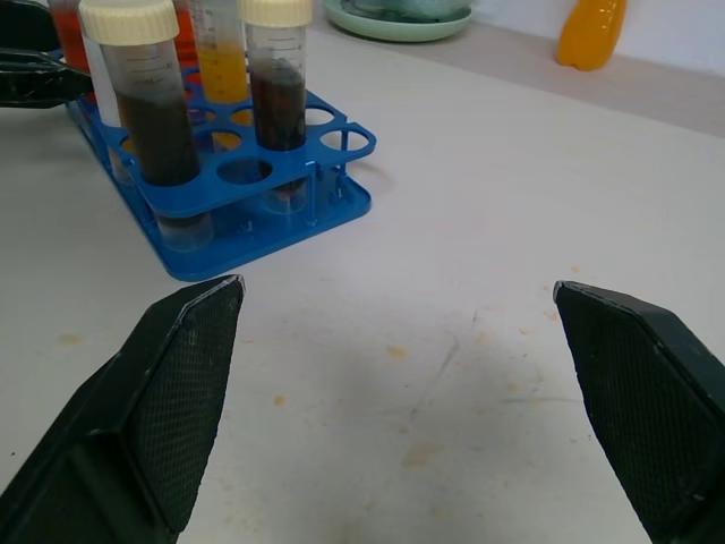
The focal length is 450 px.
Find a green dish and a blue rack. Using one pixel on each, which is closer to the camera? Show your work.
Green dish: at (389, 31), depth ≈ 51.7 cm
Blue rack: at (253, 229), depth ≈ 25.3 cm
Comparison: 25.3 < 51.7
Answer: blue rack
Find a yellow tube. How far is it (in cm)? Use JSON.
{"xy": [590, 33], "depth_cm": 49.6}
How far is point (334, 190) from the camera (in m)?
0.286
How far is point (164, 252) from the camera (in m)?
0.234
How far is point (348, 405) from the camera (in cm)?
18.6
